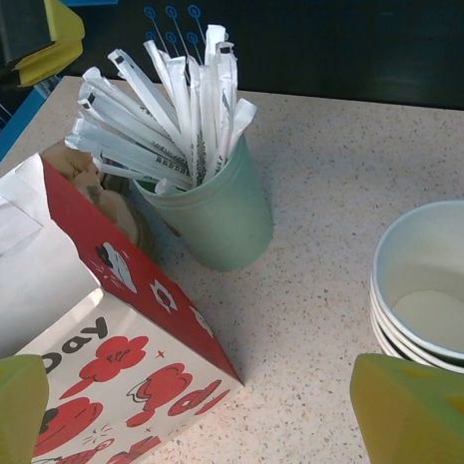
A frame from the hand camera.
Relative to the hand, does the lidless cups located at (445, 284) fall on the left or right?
Right
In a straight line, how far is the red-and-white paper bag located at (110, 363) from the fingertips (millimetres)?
Around 135 mm
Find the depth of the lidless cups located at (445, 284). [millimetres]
Around 279 mm
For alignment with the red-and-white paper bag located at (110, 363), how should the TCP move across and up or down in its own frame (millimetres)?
Left by 47 mm and down by 89 mm
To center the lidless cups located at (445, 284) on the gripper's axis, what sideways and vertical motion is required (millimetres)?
Right by 180 mm and down by 88 mm
